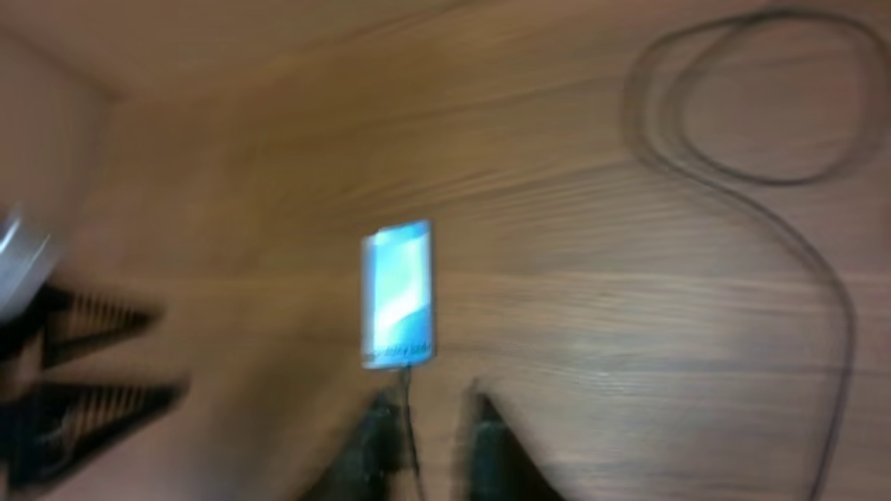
Tell me how much farther the gripper must advance to line up with the phone. Roughly is fine.
=> around 397 millimeters
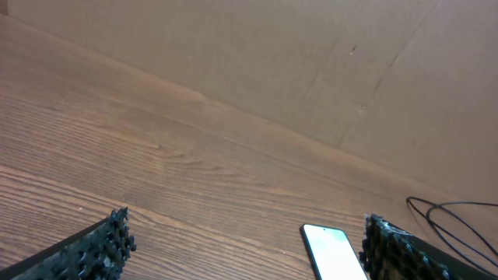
Tell me how much farther the gripper must advance to line up with the phone. Roughly is fine.
=> around 148 millimeters
